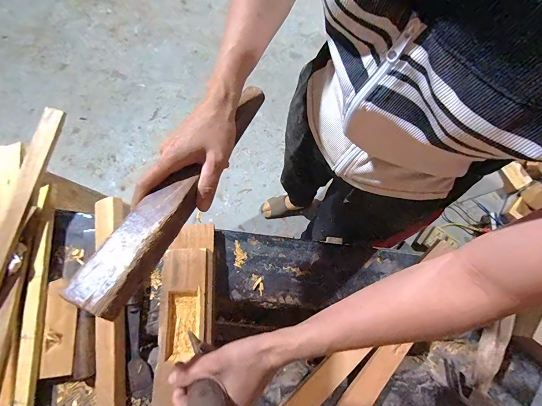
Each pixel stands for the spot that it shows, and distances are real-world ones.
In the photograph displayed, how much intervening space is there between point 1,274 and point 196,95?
3.763ft

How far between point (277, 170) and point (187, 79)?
0.673m

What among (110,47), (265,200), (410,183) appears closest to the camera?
(410,183)

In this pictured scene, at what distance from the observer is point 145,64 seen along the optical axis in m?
1.425

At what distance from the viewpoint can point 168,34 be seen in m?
1.477

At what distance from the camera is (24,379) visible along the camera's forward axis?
1.490 ft

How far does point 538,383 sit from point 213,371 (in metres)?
0.634

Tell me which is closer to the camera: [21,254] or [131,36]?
[21,254]

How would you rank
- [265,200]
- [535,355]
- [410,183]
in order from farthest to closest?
1. [265,200]
2. [535,355]
3. [410,183]

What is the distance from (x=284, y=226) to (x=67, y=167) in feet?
3.333

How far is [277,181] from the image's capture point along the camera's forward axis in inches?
49.91

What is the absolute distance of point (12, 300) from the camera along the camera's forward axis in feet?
1.565

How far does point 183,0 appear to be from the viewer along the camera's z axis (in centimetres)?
153.8

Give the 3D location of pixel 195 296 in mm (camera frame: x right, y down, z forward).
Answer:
(-133, 167, 485)

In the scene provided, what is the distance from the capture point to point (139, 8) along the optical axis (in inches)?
59.70

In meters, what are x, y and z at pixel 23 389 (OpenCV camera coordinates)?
(-0.406, 0.307, 0.448)

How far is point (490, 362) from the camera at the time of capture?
1.662ft

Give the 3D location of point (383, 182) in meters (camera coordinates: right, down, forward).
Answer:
(0.150, -0.027, 0.362)

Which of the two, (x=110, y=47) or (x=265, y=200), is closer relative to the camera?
(x=265, y=200)

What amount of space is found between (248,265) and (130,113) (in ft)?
3.812

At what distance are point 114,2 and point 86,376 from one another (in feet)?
6.063

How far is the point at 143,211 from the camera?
0.276 m
